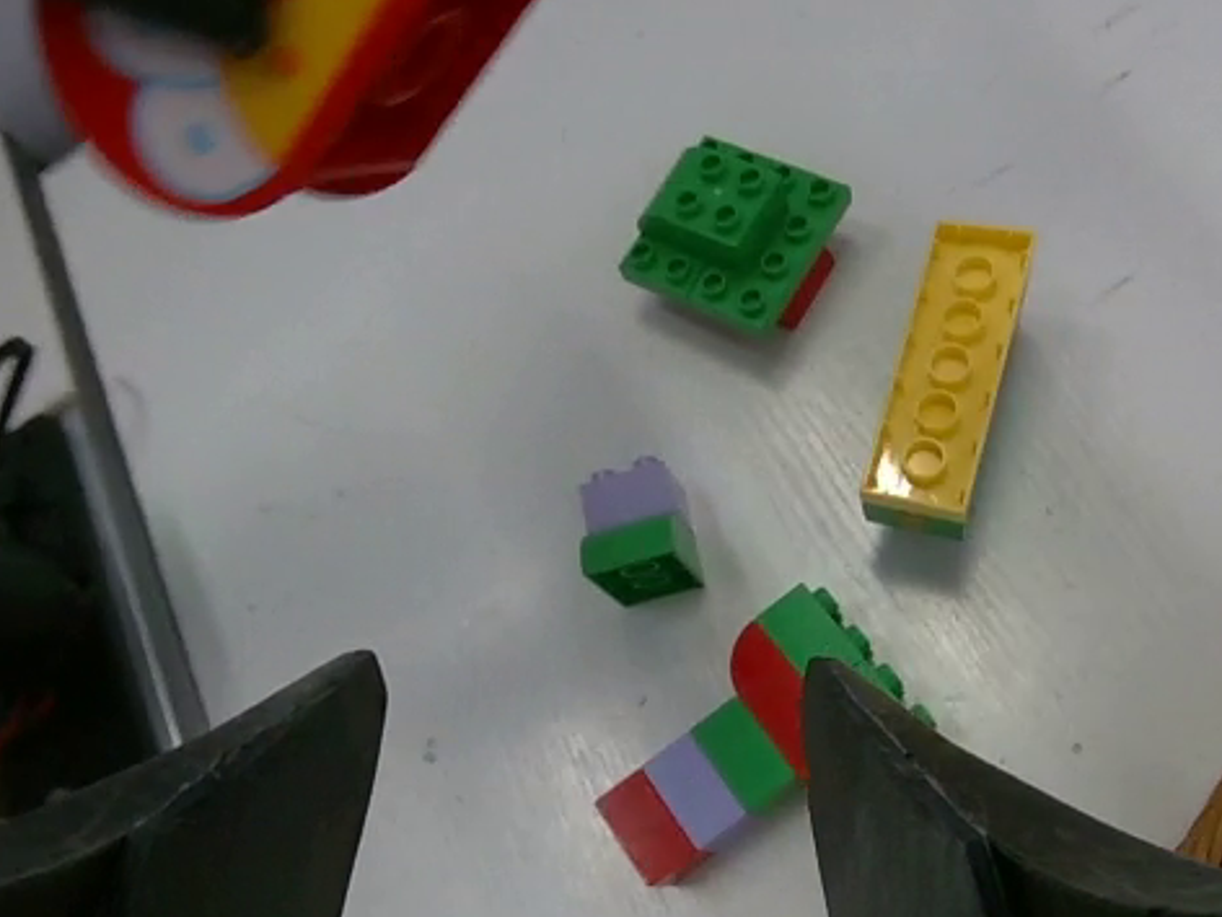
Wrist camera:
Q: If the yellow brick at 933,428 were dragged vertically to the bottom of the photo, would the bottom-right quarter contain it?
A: yes
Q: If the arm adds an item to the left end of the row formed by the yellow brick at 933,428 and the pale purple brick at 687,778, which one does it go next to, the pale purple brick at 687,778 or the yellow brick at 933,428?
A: the pale purple brick
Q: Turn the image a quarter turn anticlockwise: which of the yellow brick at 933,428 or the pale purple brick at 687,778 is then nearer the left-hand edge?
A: the yellow brick
